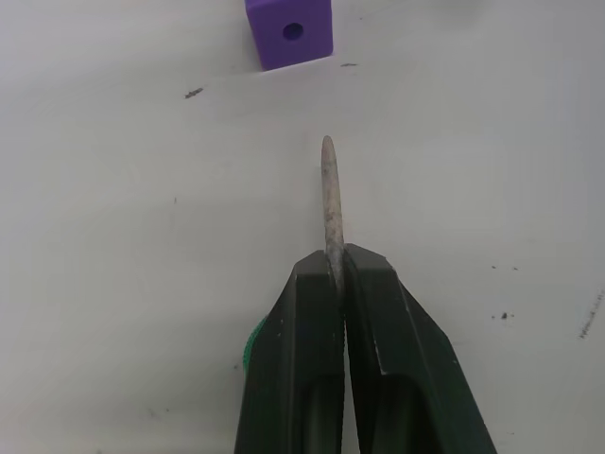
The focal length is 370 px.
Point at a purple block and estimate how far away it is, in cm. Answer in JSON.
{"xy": [290, 28], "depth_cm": 13.7}
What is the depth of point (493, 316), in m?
0.104
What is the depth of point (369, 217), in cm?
11.4
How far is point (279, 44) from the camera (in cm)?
13.8
